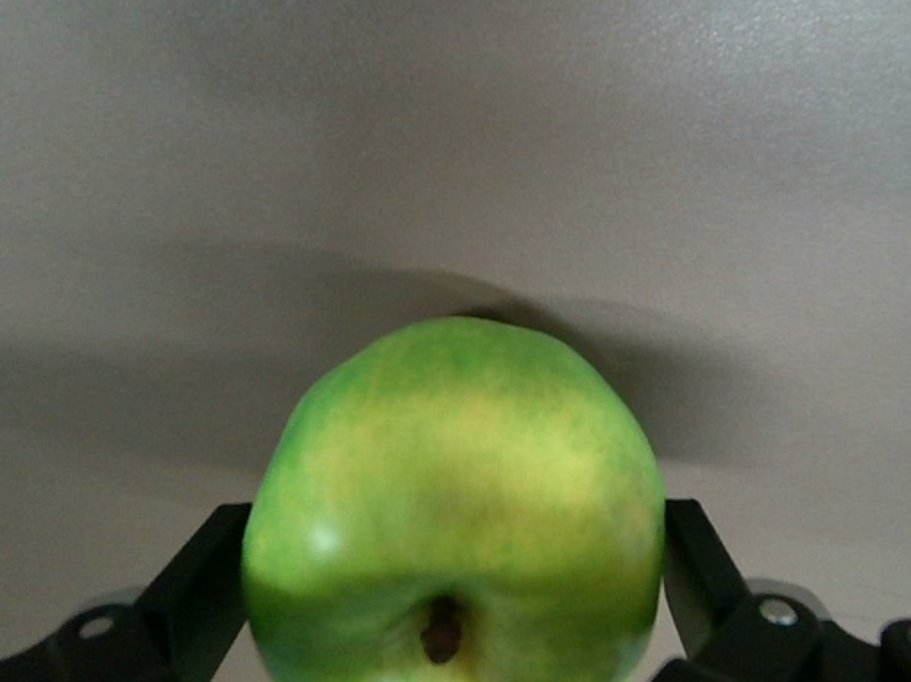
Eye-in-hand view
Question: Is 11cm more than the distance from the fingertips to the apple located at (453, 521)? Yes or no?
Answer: Yes

